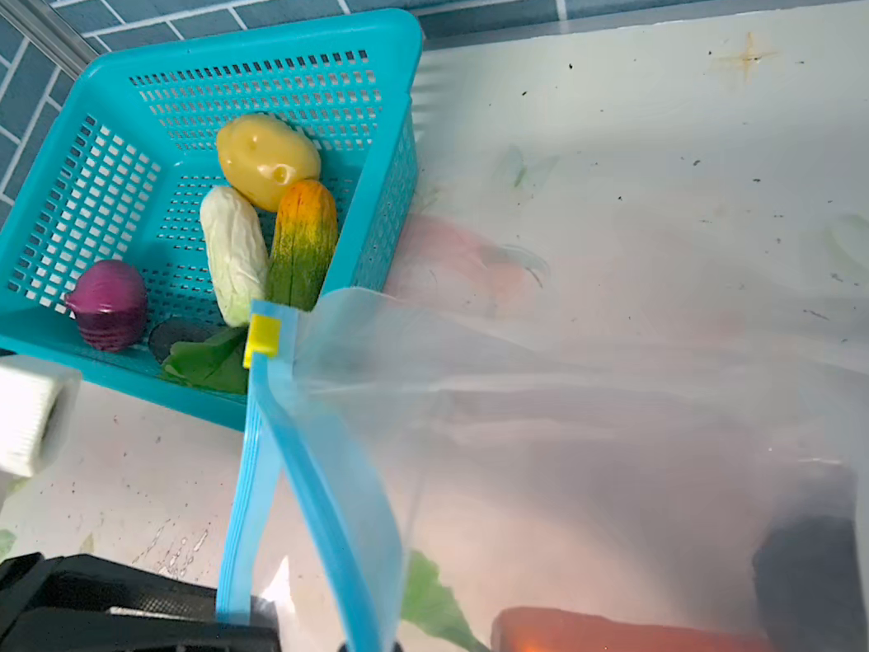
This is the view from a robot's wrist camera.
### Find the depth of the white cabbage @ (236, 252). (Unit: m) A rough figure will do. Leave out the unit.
0.43

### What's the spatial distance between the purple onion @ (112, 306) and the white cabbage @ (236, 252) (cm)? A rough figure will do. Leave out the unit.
12

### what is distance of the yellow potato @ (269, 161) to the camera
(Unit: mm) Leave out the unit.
439

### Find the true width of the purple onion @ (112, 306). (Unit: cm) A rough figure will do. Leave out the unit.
6

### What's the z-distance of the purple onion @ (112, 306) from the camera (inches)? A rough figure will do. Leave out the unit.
18

